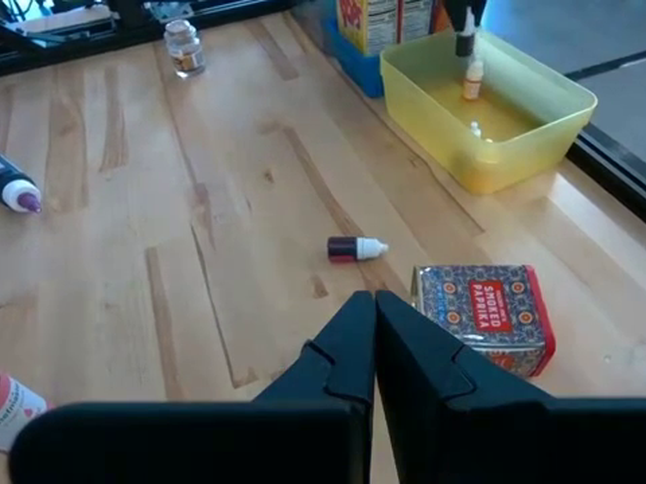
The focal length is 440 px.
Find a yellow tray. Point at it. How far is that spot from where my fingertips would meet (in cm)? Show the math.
Where the fingertips would meet: pixel (380, 318), depth ≈ 10.9 cm
Yellow tray: pixel (528, 93), depth ≈ 44.8 cm
Forward = object depth - fingertip depth = 44.8 - 10.9 = 33.9 cm
Right of the fingertips ≈ 18.5 cm
Down from the fingertips ≈ -17.3 cm
Total distance = sqrt(forward^2 + right^2 + down^2) = sqrt(33.9^2 + 18.5^2 + (-17.3)^2) = 42.3 cm
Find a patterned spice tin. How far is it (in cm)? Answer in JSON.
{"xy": [481, 300], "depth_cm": 28.2}
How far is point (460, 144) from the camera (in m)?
0.378
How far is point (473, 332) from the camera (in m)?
0.267
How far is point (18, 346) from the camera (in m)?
0.330
